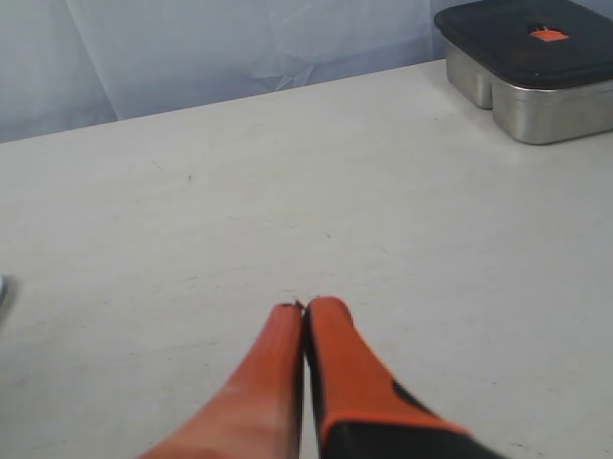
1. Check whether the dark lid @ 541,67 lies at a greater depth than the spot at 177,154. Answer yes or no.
No.
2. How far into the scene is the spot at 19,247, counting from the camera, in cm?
About 44.7 cm.
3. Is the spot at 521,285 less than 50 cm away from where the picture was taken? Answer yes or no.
Yes.
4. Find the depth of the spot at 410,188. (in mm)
About 446 mm.
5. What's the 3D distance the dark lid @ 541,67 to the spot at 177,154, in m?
About 0.376 m.
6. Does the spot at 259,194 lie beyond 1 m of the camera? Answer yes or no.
No.
